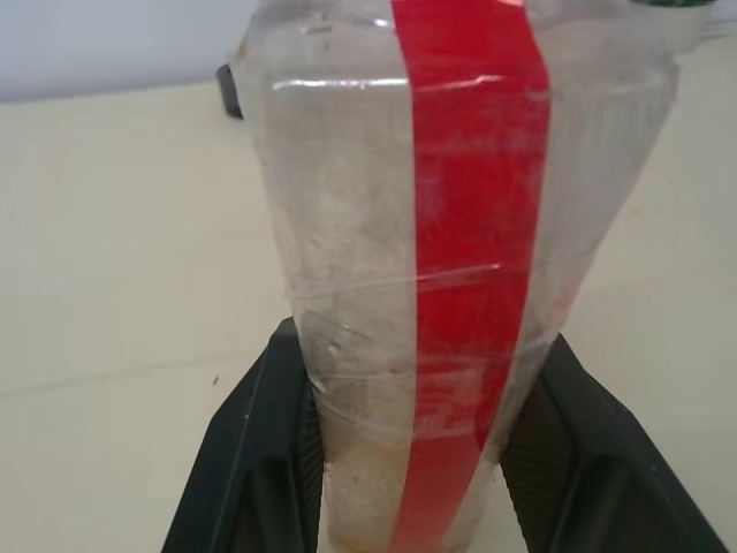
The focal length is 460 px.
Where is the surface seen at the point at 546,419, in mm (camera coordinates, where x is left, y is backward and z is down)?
(-24, -61, 19)

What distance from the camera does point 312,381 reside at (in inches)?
2.64

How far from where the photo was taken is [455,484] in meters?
0.073

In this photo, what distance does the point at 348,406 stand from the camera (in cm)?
6.5

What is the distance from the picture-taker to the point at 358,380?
62 millimetres

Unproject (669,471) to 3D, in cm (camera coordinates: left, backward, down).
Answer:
(-4.1, -6.1, 2.6)

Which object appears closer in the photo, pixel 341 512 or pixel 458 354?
pixel 458 354

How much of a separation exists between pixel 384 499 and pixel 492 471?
0.061 feet

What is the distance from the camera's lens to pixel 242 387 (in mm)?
64

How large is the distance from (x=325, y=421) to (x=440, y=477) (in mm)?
20

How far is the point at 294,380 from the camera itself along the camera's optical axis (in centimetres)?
6.4

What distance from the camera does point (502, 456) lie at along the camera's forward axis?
74mm

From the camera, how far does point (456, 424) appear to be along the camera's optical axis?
2.50 inches

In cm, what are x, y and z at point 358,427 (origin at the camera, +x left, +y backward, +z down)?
(0.1, -6.6, 2.2)

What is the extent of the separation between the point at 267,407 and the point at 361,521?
0.037 m

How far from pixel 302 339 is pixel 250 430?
0.049ft

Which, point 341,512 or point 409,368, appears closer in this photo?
point 409,368

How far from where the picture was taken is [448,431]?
0.210ft
